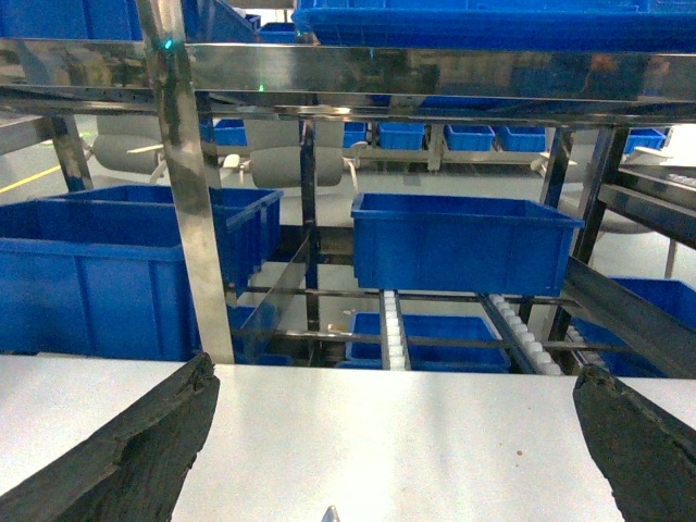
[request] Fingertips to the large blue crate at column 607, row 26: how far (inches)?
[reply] 14.9 in
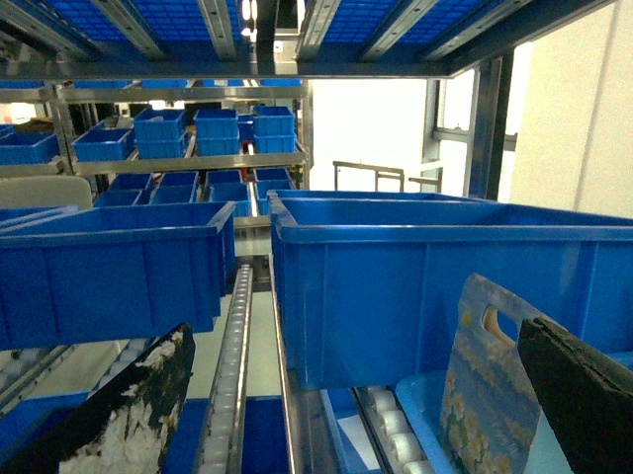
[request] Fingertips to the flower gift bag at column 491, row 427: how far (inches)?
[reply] 8.7 in
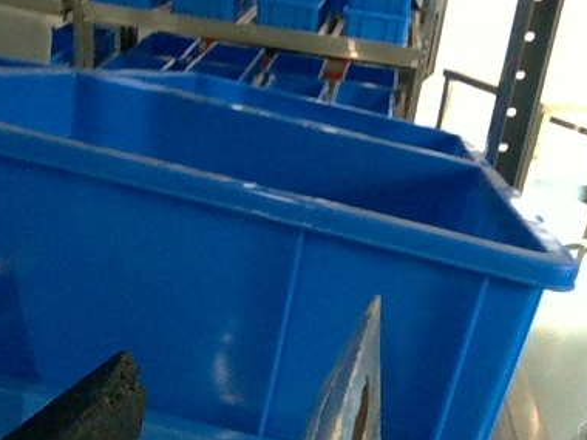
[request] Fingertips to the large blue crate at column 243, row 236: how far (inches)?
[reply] 9.3 in
